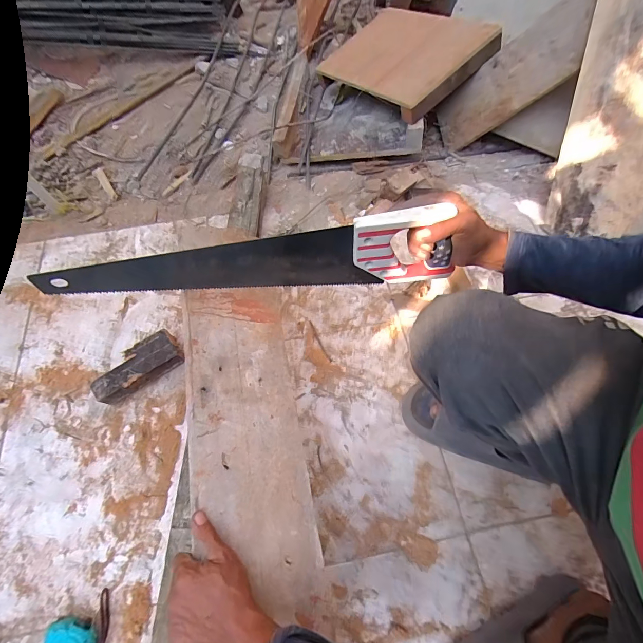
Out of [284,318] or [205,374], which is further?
[284,318]

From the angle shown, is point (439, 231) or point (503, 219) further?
point (503, 219)

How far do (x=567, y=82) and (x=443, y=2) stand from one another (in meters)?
0.790

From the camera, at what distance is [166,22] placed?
4.179 feet

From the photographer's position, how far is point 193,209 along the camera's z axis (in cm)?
88.5

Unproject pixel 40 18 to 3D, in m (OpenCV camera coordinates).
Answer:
(-1.037, -1.118, 1.211)

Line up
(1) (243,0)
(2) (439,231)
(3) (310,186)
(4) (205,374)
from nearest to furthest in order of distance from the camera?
1. (2) (439,231)
2. (4) (205,374)
3. (3) (310,186)
4. (1) (243,0)

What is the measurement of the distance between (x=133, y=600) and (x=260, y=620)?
0.324 metres

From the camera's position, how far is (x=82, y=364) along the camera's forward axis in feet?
2.236

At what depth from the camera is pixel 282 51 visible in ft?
4.138

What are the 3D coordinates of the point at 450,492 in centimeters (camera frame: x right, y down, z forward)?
(22.5, 29.9, 57.5)

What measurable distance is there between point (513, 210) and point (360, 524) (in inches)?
31.37

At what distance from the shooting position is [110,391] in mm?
610

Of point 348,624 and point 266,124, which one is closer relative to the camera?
point 348,624

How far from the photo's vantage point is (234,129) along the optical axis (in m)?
1.080

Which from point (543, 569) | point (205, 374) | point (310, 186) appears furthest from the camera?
point (310, 186)

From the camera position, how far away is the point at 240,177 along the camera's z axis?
0.839 metres

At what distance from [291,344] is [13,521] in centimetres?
56.2

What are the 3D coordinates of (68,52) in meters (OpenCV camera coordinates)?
(-0.957, -1.016, 1.240)

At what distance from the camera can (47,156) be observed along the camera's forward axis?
1.043 metres

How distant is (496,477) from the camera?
580mm

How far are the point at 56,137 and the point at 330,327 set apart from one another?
1155 millimetres

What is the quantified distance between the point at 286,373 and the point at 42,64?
5.215 ft
